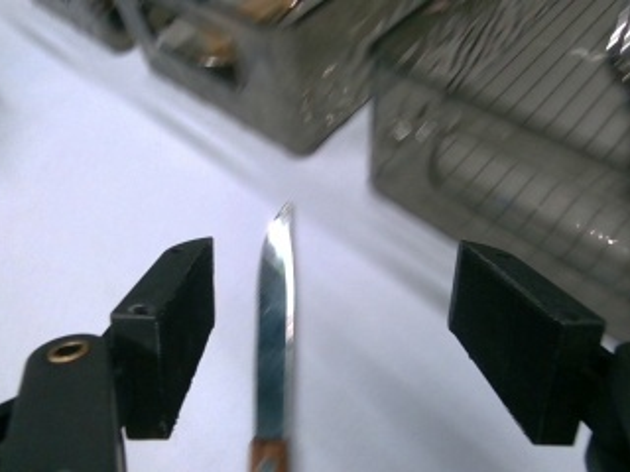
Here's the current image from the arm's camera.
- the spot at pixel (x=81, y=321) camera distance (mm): 192
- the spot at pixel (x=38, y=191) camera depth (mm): 240
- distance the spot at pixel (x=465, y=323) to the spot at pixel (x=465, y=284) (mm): 9
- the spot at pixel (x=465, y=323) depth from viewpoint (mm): 97
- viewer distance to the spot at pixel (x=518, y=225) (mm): 156
